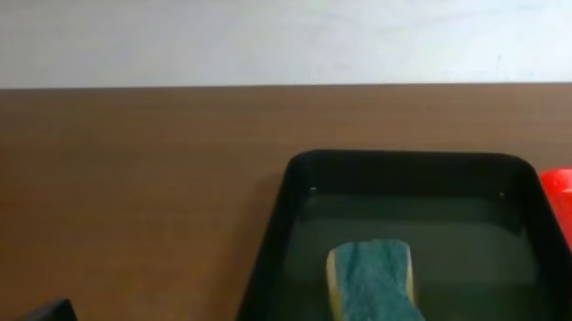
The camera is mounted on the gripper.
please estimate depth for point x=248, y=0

59 centimeters

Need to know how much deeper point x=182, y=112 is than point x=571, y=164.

17 centimeters

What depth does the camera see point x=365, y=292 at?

28 centimeters

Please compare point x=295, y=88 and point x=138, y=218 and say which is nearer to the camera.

point x=138, y=218

